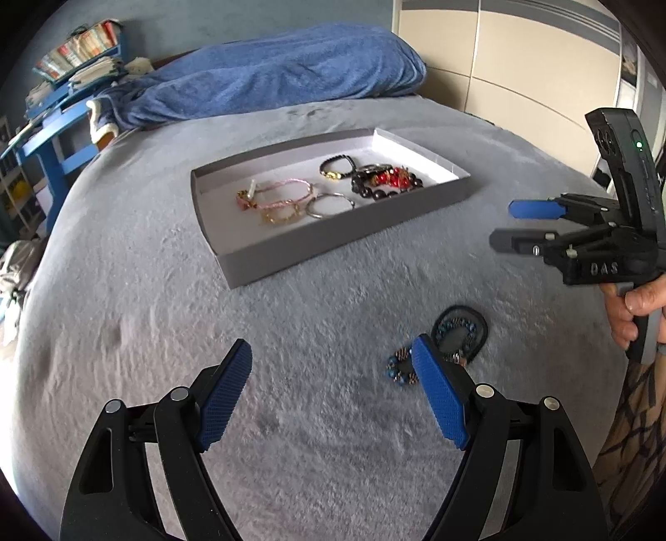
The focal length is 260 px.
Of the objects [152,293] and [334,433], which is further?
[152,293]

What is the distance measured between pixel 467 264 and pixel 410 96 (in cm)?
105.8

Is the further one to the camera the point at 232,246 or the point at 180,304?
the point at 232,246

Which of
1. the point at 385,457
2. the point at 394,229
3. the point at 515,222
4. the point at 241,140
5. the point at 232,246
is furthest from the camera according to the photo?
the point at 241,140

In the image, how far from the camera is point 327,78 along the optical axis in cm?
76.9

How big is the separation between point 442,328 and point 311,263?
0.363ft

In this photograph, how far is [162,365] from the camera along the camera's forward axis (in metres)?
0.139

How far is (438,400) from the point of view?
0.259 ft

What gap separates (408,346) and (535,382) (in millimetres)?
103

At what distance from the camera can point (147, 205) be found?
0.907 feet

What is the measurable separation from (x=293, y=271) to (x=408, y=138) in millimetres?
419

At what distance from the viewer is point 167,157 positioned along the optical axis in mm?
404

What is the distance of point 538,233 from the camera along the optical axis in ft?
0.425

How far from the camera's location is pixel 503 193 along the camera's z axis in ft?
1.029

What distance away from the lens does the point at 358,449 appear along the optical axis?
4.45 inches

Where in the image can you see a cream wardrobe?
(520, 63)

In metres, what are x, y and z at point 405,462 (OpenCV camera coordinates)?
(0.038, 0.100, 0.106)

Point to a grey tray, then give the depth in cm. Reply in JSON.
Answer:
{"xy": [333, 246], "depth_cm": 21.1}

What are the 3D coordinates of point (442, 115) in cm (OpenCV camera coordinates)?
(36.1, -53.2, 67.6)

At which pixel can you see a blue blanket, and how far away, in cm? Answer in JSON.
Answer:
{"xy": [267, 88], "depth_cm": 71.7}
